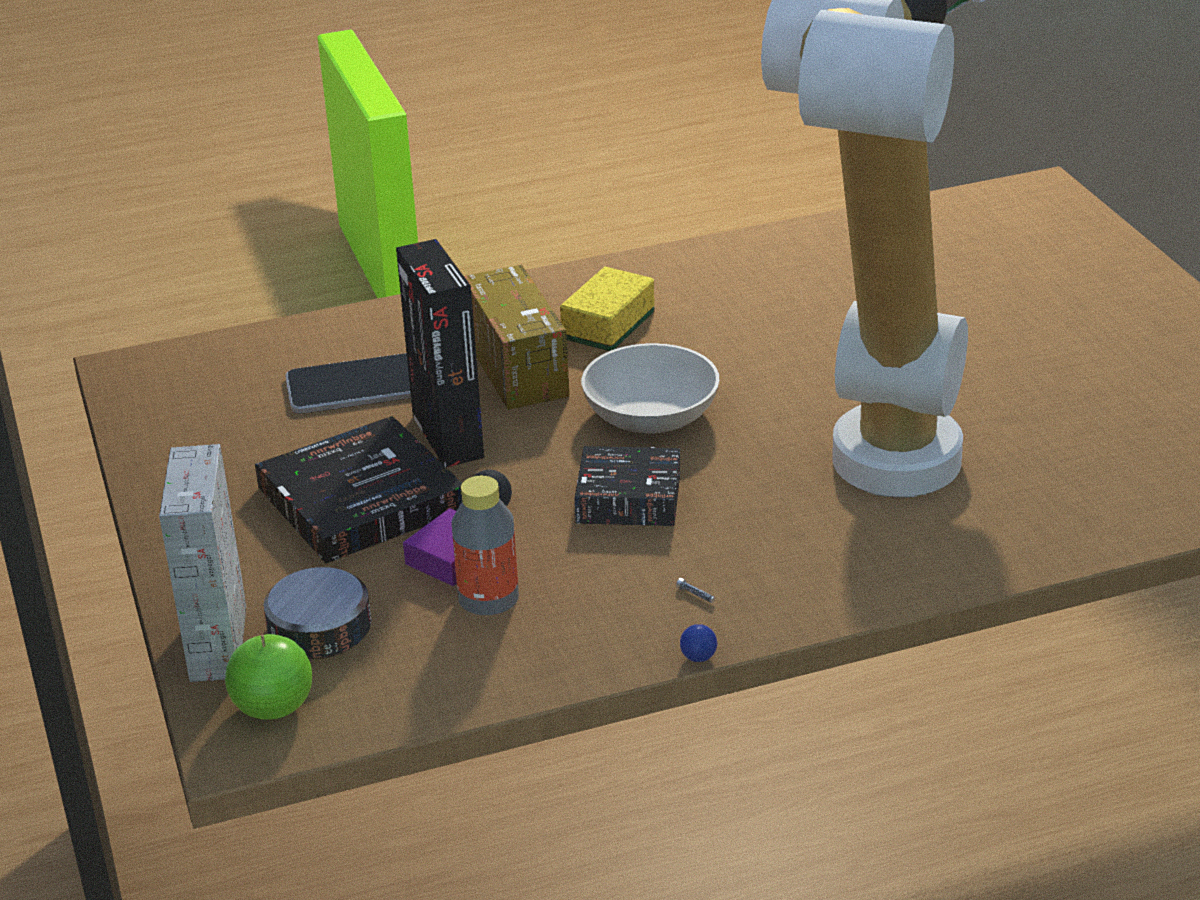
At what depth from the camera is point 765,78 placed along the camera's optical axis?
173.5 centimetres

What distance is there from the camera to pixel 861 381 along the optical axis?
1.830 m

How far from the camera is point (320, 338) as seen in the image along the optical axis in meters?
2.137

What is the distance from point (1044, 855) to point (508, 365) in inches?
33.73

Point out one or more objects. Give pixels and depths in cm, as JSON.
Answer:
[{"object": "bolt", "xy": [693, 590], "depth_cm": 176.0}, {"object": "box", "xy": [203, 559], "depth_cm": 162.7}]

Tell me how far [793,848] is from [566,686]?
774 millimetres

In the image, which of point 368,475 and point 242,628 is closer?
point 242,628

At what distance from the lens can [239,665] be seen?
162.3 centimetres

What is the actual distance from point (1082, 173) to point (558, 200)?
1058 mm

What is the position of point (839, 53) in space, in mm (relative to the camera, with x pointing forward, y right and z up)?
(1553, 176, 291)

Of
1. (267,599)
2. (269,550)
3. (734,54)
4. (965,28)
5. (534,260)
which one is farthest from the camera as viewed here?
(734,54)

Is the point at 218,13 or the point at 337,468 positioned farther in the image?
the point at 218,13

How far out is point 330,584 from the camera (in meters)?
1.736

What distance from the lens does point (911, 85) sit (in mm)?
1535

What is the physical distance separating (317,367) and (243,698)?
529 mm

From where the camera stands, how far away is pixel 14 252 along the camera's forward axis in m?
3.608

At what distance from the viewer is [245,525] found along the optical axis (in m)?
1.871

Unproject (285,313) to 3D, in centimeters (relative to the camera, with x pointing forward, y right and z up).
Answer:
(340.1, -50.5, 21.9)
